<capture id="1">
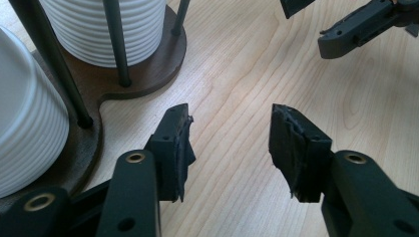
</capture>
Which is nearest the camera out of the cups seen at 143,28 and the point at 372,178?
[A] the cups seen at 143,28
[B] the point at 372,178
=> B
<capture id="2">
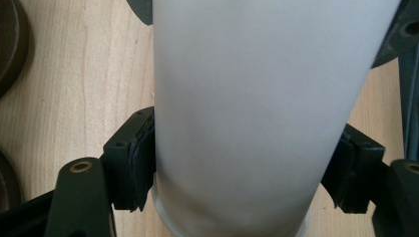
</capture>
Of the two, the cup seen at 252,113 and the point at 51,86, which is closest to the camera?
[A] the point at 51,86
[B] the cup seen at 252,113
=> B
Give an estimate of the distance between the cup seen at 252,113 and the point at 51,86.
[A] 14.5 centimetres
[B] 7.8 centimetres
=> A
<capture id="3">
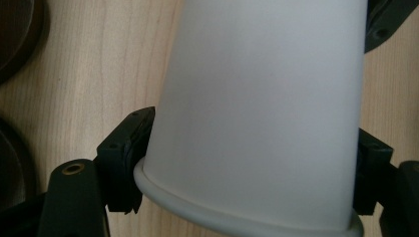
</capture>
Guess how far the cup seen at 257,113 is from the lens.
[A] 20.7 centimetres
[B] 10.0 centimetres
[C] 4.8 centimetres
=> C
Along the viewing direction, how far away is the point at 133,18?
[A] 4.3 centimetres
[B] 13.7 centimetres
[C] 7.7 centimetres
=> B
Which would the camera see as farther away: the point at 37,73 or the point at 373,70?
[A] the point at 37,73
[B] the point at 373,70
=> B
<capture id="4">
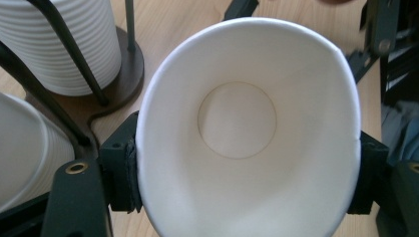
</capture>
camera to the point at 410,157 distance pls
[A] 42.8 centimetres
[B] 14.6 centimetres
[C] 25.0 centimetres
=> C
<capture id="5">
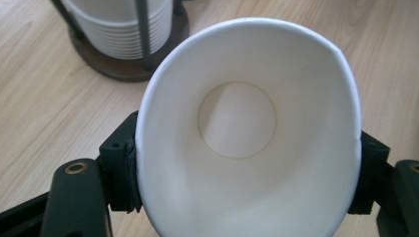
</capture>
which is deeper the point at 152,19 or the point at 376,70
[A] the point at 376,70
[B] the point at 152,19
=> A
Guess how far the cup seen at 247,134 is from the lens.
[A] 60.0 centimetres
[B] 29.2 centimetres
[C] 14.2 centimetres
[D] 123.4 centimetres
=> C
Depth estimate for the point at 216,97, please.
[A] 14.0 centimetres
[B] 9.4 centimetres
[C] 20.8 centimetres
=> A
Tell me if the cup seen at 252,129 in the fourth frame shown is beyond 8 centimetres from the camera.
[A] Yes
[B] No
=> A
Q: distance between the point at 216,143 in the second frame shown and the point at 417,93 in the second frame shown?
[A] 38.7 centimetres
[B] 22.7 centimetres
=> B
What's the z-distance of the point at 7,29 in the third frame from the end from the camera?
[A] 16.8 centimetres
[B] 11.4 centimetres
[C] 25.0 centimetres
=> B
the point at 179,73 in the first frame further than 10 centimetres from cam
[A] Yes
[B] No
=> A
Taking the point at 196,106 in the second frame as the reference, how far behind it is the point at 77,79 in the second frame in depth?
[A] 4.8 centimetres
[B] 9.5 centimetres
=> B
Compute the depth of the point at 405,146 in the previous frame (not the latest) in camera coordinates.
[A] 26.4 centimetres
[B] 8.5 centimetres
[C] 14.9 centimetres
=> A
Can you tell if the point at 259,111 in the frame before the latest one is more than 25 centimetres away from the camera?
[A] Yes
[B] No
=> B
